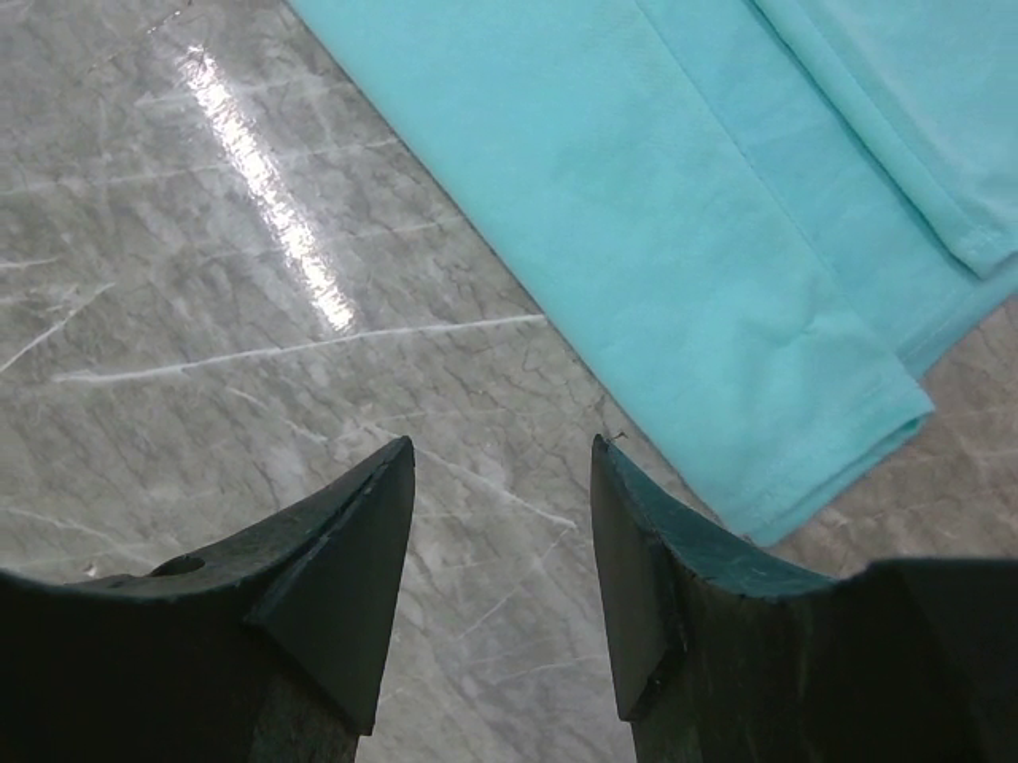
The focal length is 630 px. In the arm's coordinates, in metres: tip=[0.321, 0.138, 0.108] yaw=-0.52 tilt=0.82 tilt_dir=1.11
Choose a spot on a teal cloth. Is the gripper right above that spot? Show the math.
Teal cloth: at (644, 154)
Spot straight below the gripper: (526, 410)
Offset right in the image ≈ 0.046 m
Offset up in the image ≈ 0.098 m
Image right, in the arm's axes = (cos(yaw), sin(yaw)) = (cos(-0.52), sin(-0.52)) = (0.868, -0.497)
Image up, in the arm's axes = (-sin(yaw), cos(yaw)) = (0.497, 0.868)
Move = offset right × image right + offset up × image up = 0.046 × (0.868, -0.497) + 0.098 × (0.497, 0.868) = (0.089, 0.062) m
New position = tip + move = (0.321, 0.138) + (0.089, 0.062) = (0.410, 0.200) m
Distance to move = √(0.089² + 0.062²) = 0.108 m
Lined up (within 0.02 m)? 0.108 ≥ 0.02, so no
